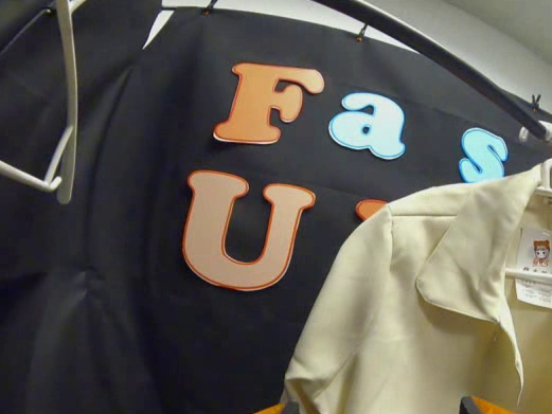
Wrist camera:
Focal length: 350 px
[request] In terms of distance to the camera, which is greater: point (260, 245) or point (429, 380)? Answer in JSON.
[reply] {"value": "point (260, 245)"}
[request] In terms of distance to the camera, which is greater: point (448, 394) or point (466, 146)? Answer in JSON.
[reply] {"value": "point (466, 146)"}
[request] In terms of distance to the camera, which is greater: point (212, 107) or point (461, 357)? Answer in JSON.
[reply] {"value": "point (212, 107)"}
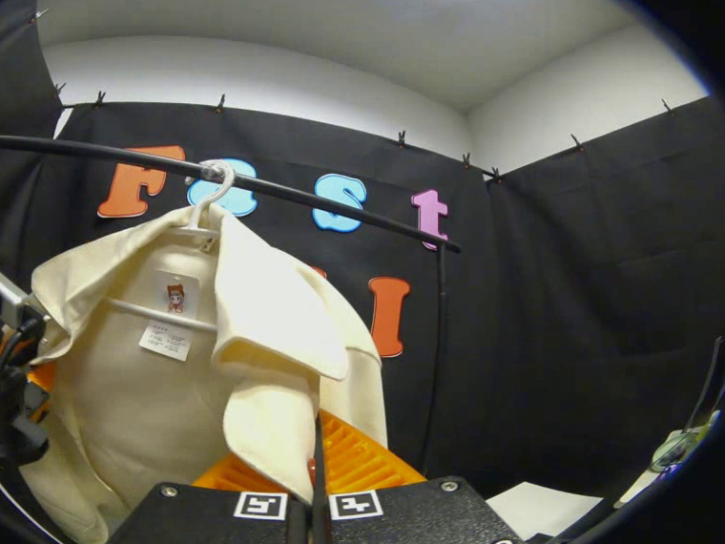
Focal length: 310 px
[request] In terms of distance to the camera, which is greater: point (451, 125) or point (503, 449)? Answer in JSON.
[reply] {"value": "point (451, 125)"}
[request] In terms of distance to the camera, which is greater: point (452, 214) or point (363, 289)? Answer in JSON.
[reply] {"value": "point (452, 214)"}
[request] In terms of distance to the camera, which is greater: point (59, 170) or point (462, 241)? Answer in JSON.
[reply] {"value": "point (462, 241)"}
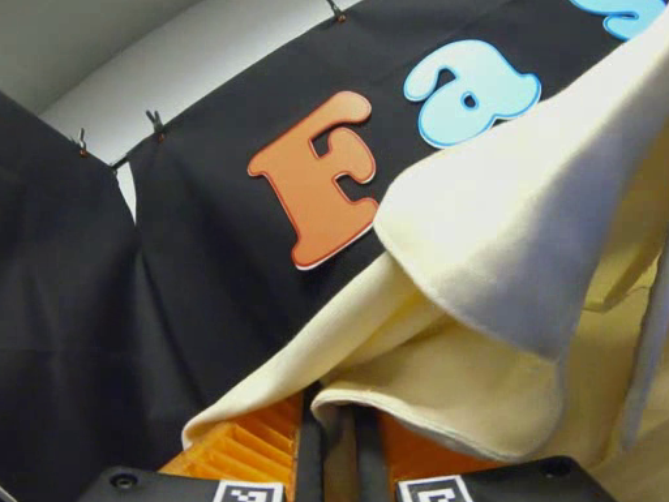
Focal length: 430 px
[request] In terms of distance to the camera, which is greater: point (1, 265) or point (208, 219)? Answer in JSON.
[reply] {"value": "point (208, 219)"}
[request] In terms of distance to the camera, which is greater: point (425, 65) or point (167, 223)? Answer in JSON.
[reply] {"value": "point (167, 223)"}
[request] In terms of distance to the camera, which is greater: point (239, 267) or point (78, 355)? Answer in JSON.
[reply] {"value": "point (239, 267)"}
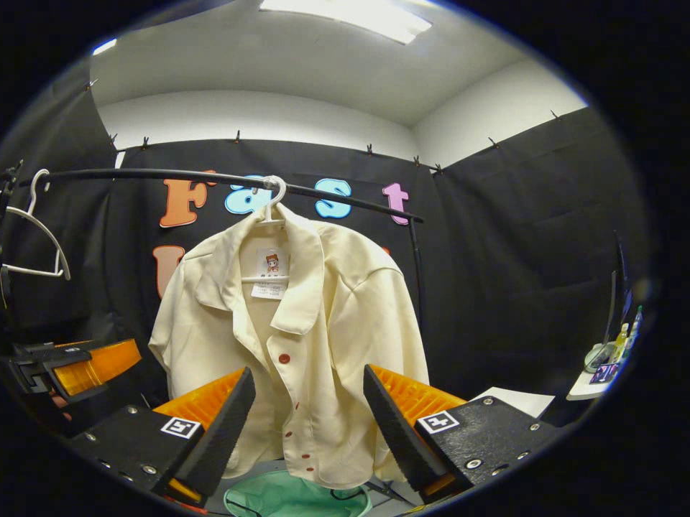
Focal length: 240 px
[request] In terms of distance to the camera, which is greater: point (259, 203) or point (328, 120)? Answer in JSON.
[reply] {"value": "point (328, 120)"}
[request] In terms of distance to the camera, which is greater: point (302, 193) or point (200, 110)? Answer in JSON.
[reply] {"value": "point (200, 110)"}
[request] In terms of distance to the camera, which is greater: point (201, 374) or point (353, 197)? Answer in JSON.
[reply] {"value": "point (353, 197)"}
